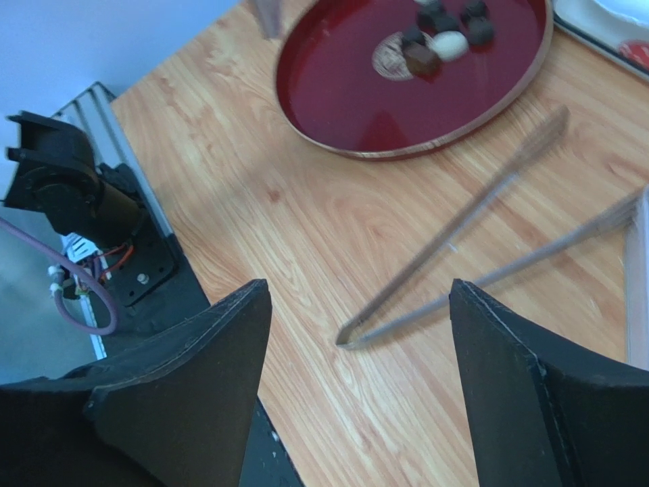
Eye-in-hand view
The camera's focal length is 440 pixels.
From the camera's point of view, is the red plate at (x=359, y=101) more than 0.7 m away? No.
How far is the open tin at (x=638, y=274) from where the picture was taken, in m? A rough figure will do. Approx. 0.27 m.
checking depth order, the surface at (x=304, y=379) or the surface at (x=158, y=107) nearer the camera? The surface at (x=304, y=379).
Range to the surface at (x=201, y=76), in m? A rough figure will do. Approx. 0.61 m.
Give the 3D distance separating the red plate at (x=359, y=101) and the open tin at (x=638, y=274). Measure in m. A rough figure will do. Approx. 0.32 m.
